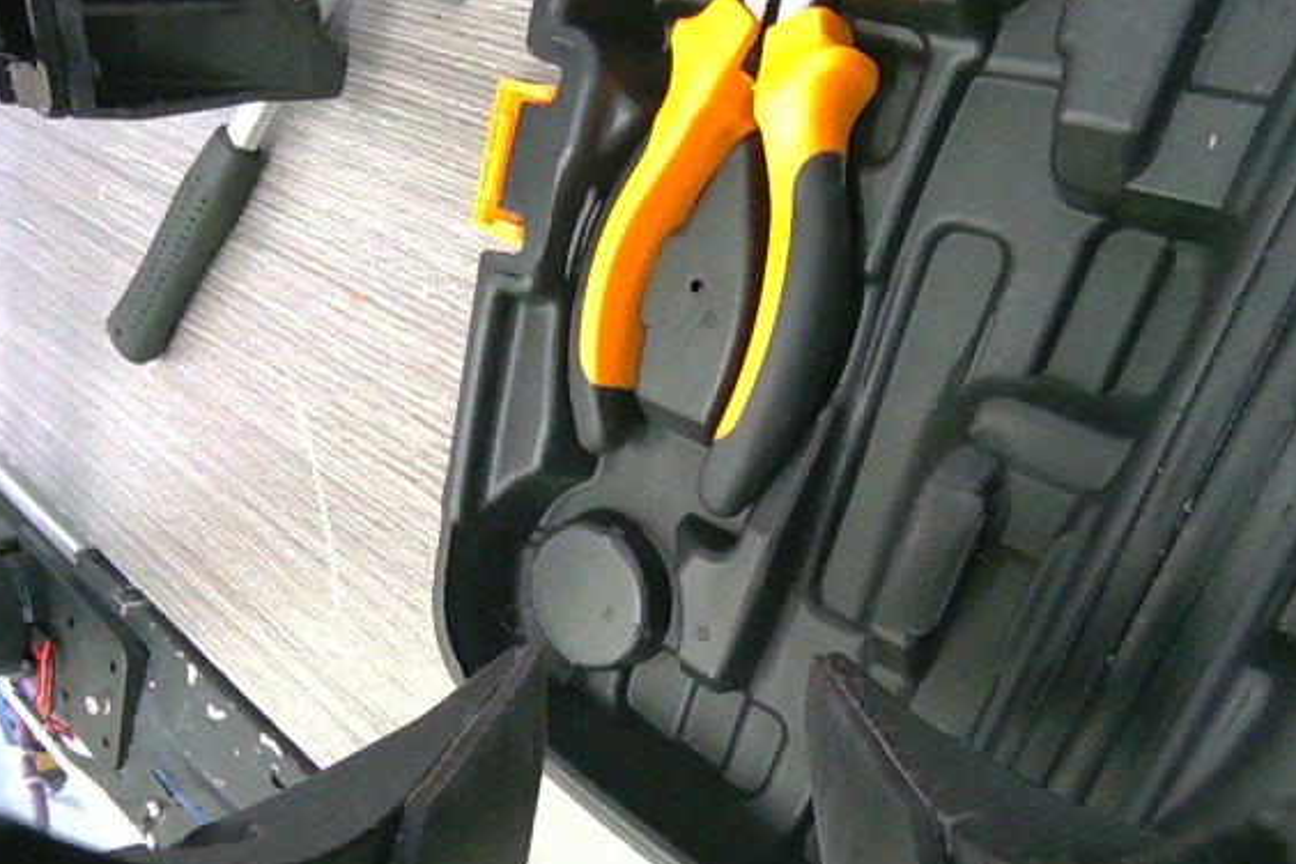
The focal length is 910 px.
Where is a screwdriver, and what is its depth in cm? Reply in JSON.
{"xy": [217, 191], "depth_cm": 29.7}
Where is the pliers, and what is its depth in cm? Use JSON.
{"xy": [814, 88], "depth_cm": 15.7}
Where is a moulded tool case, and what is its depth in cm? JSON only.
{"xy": [1104, 497], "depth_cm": 14.0}
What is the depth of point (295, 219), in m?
0.288
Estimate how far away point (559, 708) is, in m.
0.221
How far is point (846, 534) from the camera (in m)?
0.183
